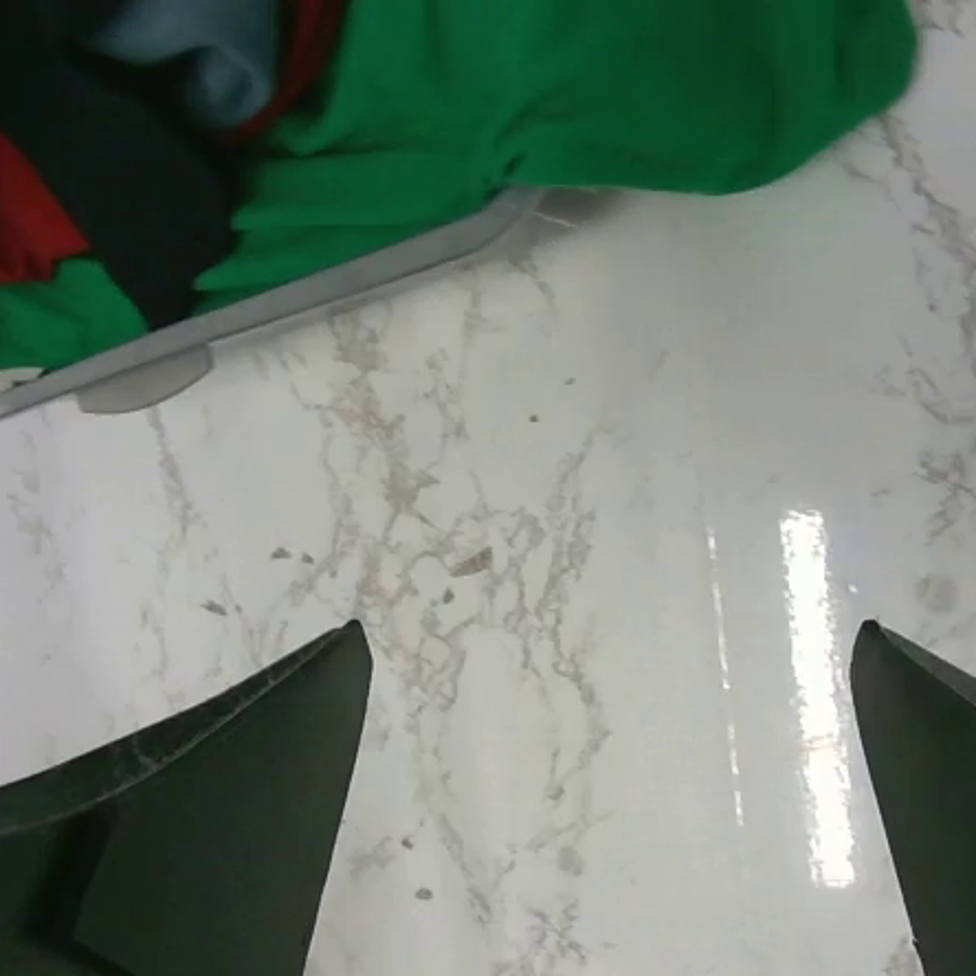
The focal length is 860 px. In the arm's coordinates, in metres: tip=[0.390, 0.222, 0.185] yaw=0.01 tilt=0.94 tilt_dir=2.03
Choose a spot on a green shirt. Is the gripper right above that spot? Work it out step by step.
Green shirt: pixel (579, 100)
Going straight down, the gripper lands at: (862, 565)
Gap right in the picture ~ -0.047 m
Gap up in the picture ~ 0.127 m
Picture right, in the arm's axes = (cos(yaw), sin(yaw)) = (cos(0.01), sin(0.01)) = (1.000, 0.010)
Picture up, in the arm's axes = (-sin(yaw), cos(yaw)) = (-0.010, 1.000)
Move = gap right * picture right + gap up * picture up = -0.047 * (1.000, 0.010) + 0.127 * (-0.010, 1.000) = (-0.048, 0.127) m
Target = tip + move = (0.390, 0.222) + (-0.048, 0.127) = (0.342, 0.349) m
Length of the move = sqrt((-0.048)**2 + 0.127**2) = 0.136 m
Lined up (within 0.02 m)? 0.136 >= 0.02, so no
